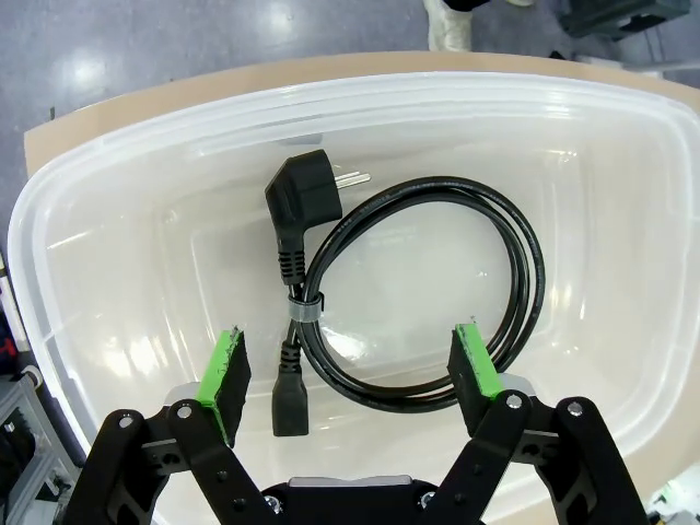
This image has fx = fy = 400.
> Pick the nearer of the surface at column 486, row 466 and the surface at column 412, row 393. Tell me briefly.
Going with the surface at column 486, row 466.
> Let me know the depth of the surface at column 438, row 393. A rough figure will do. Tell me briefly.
I'd estimate 25 centimeters.
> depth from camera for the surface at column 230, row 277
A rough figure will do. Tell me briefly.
The camera is 23 centimeters from the surface at column 230, row 277.
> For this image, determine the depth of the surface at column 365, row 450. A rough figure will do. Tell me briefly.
About 25 centimeters from the camera.
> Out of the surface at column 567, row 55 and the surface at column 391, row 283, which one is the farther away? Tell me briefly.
The surface at column 567, row 55 is the farther one.
